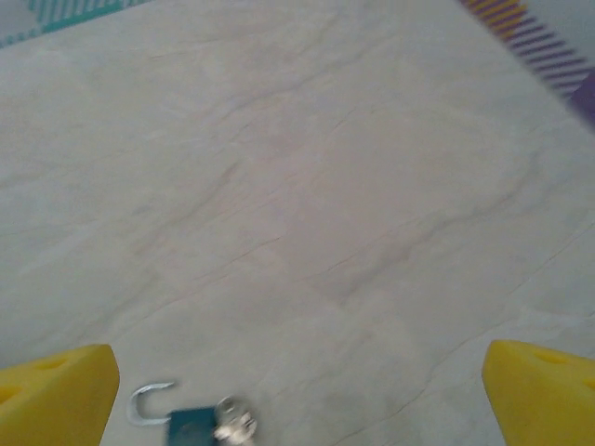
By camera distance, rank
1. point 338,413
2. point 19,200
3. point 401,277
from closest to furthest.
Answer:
point 338,413 < point 401,277 < point 19,200

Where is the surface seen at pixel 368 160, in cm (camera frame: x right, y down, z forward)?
(5.3, -4.5, 25.8)

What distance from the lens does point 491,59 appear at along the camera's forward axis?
293 mm

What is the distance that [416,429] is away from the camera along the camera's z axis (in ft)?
0.590

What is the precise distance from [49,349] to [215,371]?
0.343ft

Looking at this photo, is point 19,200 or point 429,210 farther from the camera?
point 19,200

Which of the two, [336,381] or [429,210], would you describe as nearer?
[336,381]

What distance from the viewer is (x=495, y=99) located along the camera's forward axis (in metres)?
0.272

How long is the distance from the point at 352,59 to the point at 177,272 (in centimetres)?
22.5

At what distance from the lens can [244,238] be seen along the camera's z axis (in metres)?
0.240

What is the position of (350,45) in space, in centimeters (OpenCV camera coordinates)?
(5.0, -15.6, 31.7)

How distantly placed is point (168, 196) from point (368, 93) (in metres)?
0.173

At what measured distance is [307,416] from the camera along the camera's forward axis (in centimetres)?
18.7

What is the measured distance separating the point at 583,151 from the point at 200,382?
28.5cm

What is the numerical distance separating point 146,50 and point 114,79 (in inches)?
1.69

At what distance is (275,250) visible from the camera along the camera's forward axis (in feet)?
0.766

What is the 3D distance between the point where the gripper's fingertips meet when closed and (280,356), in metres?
0.117

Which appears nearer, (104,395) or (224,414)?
(104,395)

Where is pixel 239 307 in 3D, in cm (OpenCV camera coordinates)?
(-3.2, 4.9, 21.8)

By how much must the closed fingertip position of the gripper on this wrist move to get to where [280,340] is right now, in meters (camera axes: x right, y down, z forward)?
(-0.009, 0.031, 0.114)

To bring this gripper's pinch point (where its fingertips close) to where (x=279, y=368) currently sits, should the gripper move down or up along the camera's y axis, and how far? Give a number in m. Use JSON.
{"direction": "down", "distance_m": 0.044}

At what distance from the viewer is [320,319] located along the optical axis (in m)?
0.210

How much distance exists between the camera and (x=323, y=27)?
33.2 cm

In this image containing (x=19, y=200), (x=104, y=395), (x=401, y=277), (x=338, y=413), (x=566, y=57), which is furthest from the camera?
(x=566, y=57)

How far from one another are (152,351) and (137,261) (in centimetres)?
6.1

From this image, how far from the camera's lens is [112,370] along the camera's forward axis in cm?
9.3

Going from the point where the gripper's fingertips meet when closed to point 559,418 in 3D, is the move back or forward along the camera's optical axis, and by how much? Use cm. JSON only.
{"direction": "back", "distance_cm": 2.4}
